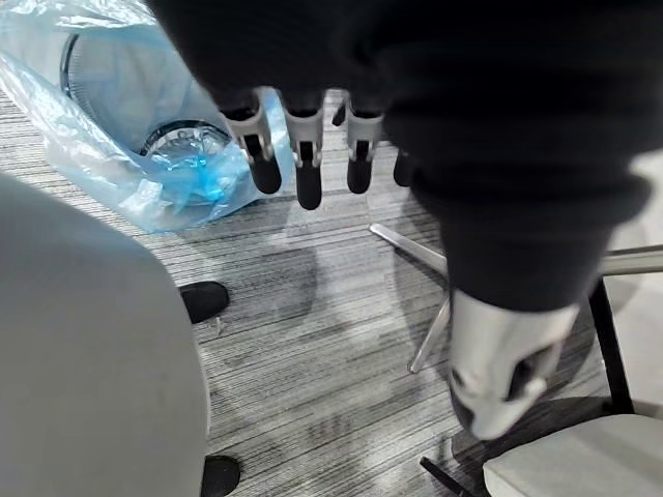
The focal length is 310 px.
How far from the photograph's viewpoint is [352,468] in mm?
595

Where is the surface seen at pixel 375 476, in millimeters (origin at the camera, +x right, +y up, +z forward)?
(68, -431, 609)

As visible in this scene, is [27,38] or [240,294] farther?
[240,294]

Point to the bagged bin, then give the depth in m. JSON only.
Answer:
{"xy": [134, 155], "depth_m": 0.270}

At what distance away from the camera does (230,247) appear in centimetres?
56.0

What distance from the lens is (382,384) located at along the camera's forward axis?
639 mm

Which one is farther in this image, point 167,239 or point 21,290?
point 167,239

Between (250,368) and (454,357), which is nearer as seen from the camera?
(454,357)

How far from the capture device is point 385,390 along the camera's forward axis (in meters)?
0.639

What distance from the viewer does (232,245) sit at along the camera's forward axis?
0.563 metres

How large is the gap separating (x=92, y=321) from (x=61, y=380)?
2.6 cm

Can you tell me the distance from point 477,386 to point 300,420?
58.5 cm

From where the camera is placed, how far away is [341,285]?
2.078ft

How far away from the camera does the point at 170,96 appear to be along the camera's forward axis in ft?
1.518

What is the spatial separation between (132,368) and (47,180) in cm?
50.7

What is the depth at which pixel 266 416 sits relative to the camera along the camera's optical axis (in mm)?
551

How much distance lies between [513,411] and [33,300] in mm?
162

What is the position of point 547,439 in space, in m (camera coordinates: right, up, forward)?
(0.386, -0.343, 0.582)
